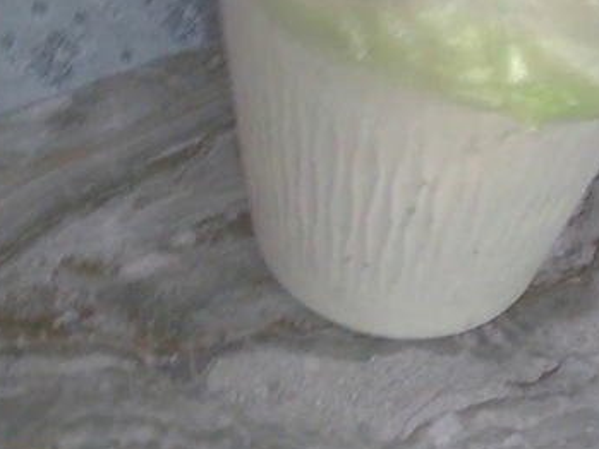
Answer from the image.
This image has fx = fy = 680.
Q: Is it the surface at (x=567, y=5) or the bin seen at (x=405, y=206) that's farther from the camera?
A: The bin seen at (x=405, y=206).
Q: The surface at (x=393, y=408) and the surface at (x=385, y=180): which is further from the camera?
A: The surface at (x=393, y=408).
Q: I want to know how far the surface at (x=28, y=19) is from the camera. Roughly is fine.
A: 54 centimetres.
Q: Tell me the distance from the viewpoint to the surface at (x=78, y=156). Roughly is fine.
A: 55 centimetres.
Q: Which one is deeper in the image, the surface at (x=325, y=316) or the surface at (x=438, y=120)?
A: The surface at (x=325, y=316).
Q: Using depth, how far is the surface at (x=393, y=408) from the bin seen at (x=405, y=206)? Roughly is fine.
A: 15 centimetres.
